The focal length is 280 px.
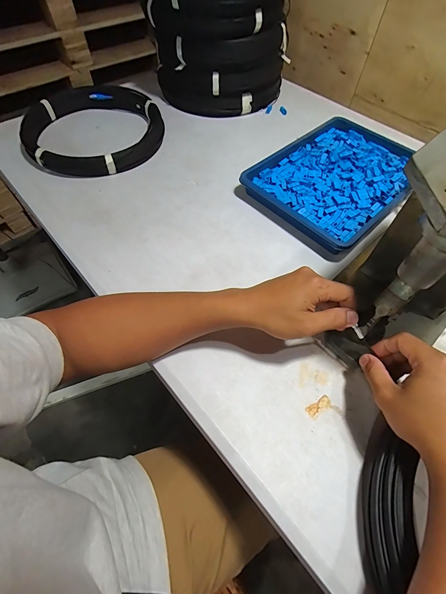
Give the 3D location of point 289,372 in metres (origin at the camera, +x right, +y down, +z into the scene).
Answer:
(0.086, 0.098, 0.368)

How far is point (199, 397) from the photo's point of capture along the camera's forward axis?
343 millimetres

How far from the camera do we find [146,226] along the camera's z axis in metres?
0.485

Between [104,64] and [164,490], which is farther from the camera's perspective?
[104,64]

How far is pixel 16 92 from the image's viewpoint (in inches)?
41.99

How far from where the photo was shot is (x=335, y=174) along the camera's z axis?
1.799 feet

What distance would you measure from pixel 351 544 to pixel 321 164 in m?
0.583

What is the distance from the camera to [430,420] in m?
0.242

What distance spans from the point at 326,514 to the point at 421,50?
912 millimetres

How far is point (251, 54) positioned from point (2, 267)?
1.203 meters

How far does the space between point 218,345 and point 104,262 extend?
225 mm

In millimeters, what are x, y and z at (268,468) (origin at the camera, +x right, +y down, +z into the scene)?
(49, 184, 305)

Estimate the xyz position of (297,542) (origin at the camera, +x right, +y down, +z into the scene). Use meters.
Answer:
(0.072, 0.239, 0.276)

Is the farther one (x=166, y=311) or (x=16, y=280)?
(x=16, y=280)

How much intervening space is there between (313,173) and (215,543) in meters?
0.624

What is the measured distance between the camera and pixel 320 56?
0.797 metres

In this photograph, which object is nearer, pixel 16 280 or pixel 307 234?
pixel 307 234

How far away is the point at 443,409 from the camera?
0.238m

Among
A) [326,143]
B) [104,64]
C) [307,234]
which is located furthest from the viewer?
[104,64]

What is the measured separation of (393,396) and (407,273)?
0.391 ft

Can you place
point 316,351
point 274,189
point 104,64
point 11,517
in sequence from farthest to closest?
1. point 104,64
2. point 274,189
3. point 316,351
4. point 11,517

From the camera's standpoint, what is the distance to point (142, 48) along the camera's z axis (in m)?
1.260

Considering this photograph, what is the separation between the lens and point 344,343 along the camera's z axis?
375mm
